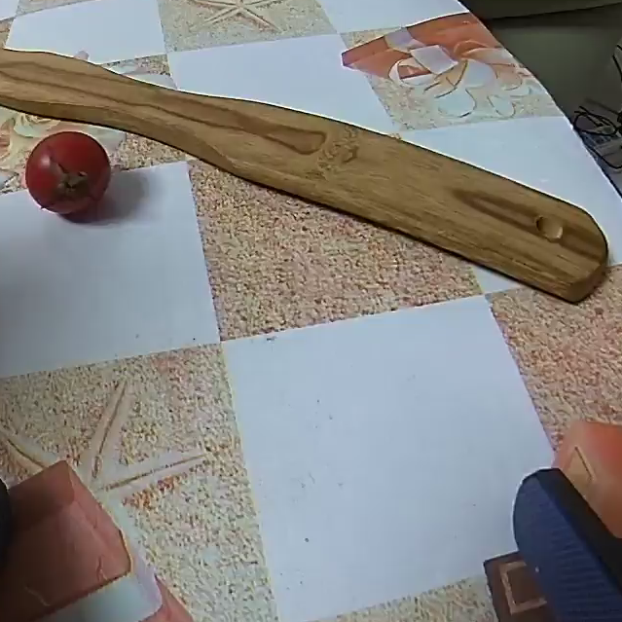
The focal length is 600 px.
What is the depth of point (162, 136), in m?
0.172
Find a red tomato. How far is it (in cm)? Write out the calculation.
Pixel: (66, 167)
Endpoints: (52, 210), (83, 133)
Span in pixels = sqrt((83 - 52)**2 + (210 - 133)**2) = 83 px
Actual span ~ 2.2 cm
Distance = focal length * actual span / span in pixels = 600 * 2.2 / 83 = 15.9 cm
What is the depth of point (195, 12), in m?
0.229
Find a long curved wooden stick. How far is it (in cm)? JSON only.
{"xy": [536, 237], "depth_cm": 14.1}
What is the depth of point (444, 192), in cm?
15.0
